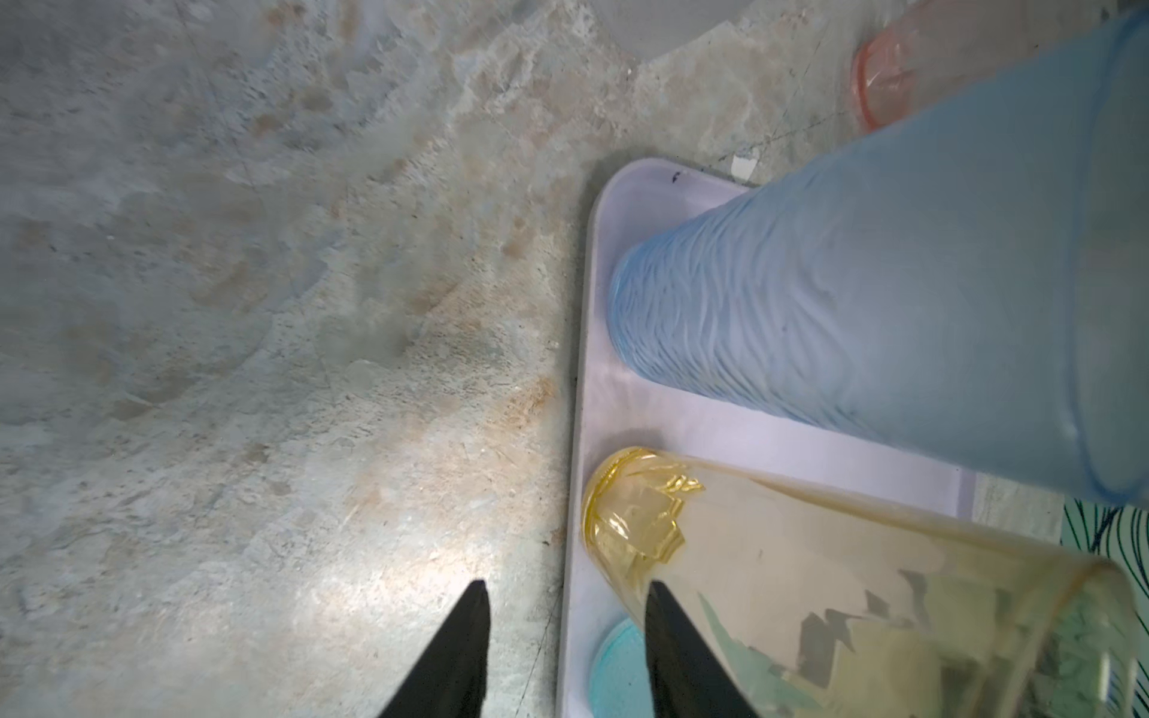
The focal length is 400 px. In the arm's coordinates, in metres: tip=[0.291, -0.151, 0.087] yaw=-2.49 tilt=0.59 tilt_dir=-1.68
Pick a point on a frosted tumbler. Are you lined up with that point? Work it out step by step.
Frosted tumbler: pixel (911, 297)
Going straight down, the gripper lands at: (479, 488)
Offset right in the picture ≈ 0.051 m
Offset up in the picture ≈ 0.064 m
Picture right, in the arm's axes = (cos(yaw), sin(yaw)) = (cos(-2.49), sin(-2.49)) = (-0.795, -0.606)
Picture up, in the arm's axes = (-sin(yaw), cos(yaw)) = (0.606, -0.795)
Move = offset right × picture right + offset up × picture up = 0.051 × (-0.795, -0.606) + 0.064 × (0.606, -0.795) = (-0.002, -0.082) m
New position = tip + move = (0.291, -0.151) + (-0.002, -0.082) = (0.289, -0.233) m
Distance to move = √((-0.002)² + (-0.082)²) = 0.082 m
Lined up (within 0.02 m)? 0.082 ≥ 0.02, so no
